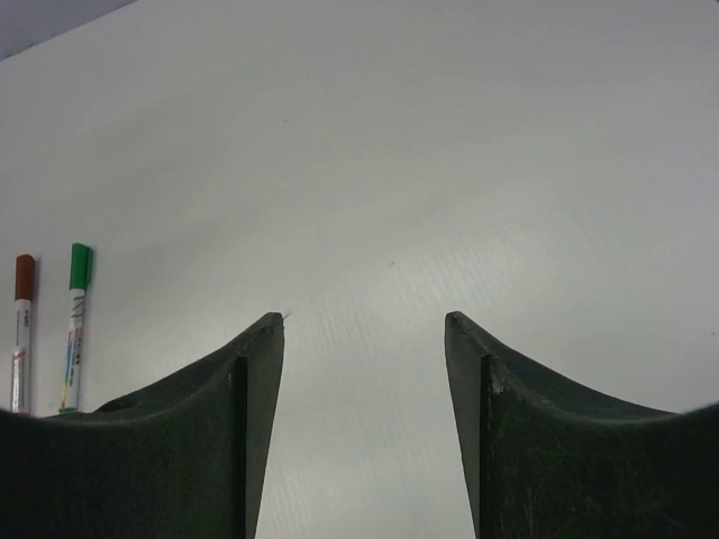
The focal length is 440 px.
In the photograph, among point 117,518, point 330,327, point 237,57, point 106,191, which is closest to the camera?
point 117,518

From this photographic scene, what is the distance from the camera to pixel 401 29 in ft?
1.244

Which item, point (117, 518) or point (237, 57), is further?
point (237, 57)

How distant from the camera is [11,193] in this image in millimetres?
411

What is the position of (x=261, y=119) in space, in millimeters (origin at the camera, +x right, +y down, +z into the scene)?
(-91, -134, 377)

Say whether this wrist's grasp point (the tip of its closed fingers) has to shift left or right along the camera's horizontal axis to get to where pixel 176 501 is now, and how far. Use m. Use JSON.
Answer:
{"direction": "left", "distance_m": 0.029}

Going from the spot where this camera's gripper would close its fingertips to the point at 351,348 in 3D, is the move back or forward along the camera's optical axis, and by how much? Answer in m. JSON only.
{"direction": "forward", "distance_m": 0.138}

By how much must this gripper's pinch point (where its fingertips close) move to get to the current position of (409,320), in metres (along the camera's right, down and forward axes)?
(0.029, 0.013, 0.136)

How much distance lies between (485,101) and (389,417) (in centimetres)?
24.1

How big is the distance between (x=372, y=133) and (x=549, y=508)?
0.315 metres

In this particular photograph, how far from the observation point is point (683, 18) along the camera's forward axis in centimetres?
32.3

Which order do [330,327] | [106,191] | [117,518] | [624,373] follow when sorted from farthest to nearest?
[106,191] > [330,327] > [624,373] > [117,518]

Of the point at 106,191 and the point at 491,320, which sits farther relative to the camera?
the point at 106,191

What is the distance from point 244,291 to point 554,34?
311mm

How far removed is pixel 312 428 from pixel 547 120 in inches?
10.54

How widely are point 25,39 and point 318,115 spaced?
1.374 feet

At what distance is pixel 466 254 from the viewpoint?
0.963ft

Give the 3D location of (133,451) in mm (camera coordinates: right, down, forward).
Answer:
(-29, 22, 54)

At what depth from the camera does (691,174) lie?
0.281 m

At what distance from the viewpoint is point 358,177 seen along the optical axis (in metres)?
0.334

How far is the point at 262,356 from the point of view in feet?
0.389

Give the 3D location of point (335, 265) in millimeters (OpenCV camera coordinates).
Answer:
(-22, -7, 311)

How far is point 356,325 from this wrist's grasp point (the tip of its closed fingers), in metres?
0.144

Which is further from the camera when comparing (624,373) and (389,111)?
(389,111)

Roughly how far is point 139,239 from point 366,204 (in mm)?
190

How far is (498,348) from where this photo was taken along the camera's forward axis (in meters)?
0.108

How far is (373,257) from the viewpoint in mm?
308
